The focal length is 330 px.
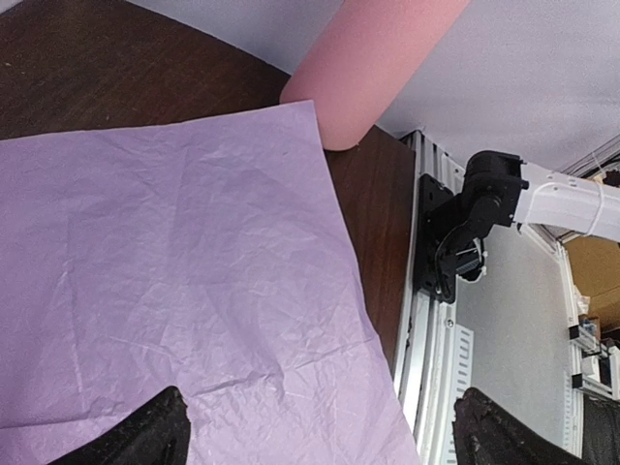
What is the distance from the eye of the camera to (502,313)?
446mm

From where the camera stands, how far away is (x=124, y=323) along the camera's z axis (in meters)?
0.218

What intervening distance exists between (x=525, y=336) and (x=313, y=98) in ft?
1.605

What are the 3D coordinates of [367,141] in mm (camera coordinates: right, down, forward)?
(71, -145, 454)

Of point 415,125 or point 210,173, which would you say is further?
point 415,125

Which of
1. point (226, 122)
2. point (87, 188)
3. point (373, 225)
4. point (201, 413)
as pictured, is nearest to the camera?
point (201, 413)

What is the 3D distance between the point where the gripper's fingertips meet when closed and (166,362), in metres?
0.179

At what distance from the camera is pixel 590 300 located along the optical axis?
1856mm

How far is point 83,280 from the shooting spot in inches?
8.45

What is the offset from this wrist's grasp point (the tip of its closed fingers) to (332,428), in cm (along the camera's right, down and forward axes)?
(1.2, 11.2, 16.5)

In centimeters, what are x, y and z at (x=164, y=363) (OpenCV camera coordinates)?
(-11.8, 9.3, 22.0)

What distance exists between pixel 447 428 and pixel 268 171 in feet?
1.146

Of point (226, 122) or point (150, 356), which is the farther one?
point (226, 122)

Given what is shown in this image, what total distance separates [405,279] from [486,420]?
1.023 ft

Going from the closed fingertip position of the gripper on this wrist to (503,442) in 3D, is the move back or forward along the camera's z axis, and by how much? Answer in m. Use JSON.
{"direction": "back", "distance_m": 0.031}

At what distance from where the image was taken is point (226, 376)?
23.9cm

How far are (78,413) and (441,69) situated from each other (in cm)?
59.6

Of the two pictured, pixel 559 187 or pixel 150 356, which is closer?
pixel 150 356

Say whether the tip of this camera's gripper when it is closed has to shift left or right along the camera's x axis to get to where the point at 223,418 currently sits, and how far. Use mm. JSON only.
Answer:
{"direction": "left", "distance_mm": 75}

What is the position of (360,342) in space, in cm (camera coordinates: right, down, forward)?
(4.0, 9.4, 29.5)

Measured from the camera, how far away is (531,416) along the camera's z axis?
1.289ft

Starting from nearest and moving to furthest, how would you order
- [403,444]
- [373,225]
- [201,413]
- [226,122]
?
1. [201,413]
2. [403,444]
3. [226,122]
4. [373,225]

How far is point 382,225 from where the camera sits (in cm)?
39.6

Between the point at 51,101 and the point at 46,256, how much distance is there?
0.602 feet

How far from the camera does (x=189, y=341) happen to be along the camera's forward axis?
0.237 metres

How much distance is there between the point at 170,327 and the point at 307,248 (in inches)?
5.72

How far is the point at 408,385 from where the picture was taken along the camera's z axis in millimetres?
319
